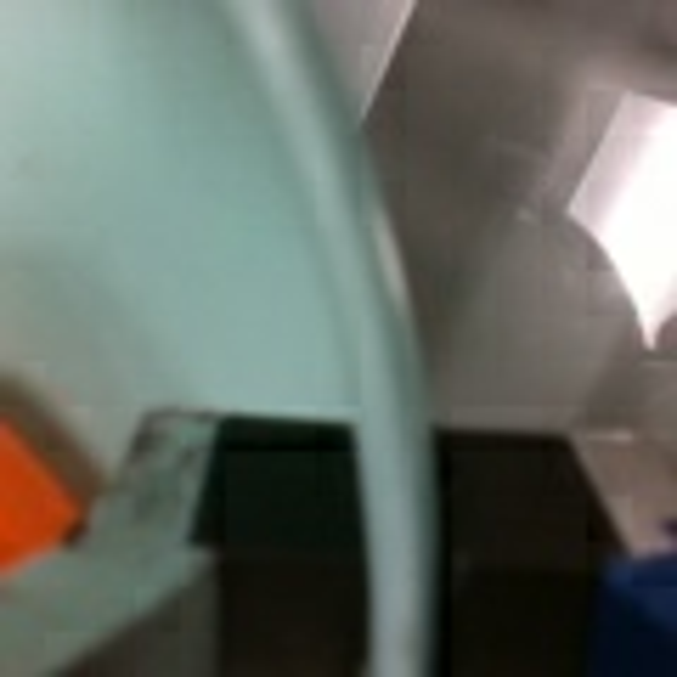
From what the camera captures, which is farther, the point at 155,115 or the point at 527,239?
the point at 527,239

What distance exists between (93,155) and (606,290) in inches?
4.72

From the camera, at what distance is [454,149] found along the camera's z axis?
0.19 metres

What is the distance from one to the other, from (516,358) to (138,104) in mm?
120

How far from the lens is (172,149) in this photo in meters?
0.09

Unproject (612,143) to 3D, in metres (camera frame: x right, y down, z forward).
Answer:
(0.050, -0.045, 0.175)

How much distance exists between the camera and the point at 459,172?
187mm

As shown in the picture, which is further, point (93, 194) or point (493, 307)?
point (493, 307)

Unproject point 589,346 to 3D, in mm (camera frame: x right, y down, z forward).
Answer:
(49, -4, 186)

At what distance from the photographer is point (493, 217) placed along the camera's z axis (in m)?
0.19

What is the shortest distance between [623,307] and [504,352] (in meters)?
0.03

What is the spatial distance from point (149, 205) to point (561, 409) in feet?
0.39

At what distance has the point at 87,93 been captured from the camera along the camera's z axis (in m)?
0.09

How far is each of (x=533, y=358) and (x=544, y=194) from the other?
0.04 m

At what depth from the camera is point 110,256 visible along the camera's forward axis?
99mm

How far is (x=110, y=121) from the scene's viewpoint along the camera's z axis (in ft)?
0.30

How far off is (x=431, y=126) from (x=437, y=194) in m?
0.01

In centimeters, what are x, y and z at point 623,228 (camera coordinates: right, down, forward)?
(5.3, -2.8, 17.7)

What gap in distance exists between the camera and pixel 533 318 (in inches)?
7.42

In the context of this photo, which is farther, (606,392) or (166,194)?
(606,392)

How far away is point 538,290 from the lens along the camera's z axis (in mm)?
187
